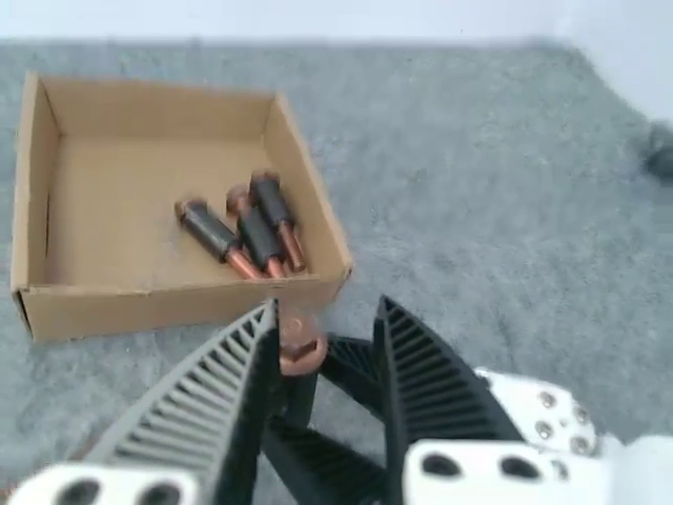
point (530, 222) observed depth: 37 cm.
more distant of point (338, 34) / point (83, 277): Point (338, 34).
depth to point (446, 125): 43 cm.
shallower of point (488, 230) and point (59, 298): Point (59, 298).
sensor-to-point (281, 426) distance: 13 cm.
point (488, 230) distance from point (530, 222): 4 cm.
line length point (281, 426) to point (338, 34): 46 cm.
